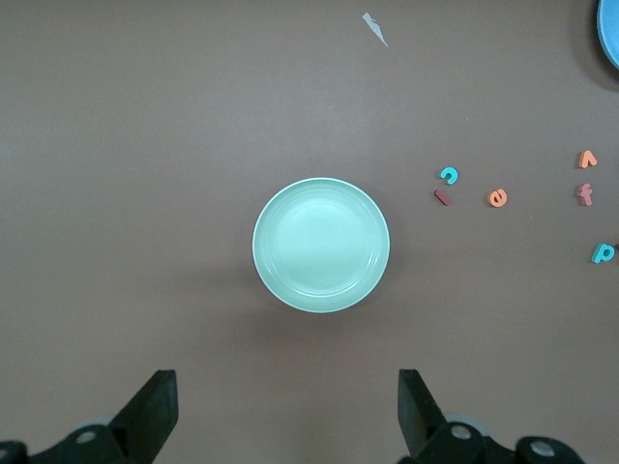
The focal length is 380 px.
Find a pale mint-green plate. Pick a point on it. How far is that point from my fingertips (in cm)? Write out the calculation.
Where the fingertips would meet: at (288, 377), depth ≈ 16.4 cm
Pale mint-green plate: at (321, 232), depth ≈ 55.6 cm
Forward = object depth − fingertip depth = 55.6 − 16.4 = 39.2 cm
Right of the fingertips ≈ 2.4 cm
Down from the fingertips ≈ -6.8 cm
Straight-line distance = √(forward² + right² + down²) = √(39.2² + 2.4² + (-6.8)²) = 39.9 cm
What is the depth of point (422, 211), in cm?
56.1
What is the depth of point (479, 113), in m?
0.542
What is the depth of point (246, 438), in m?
0.606
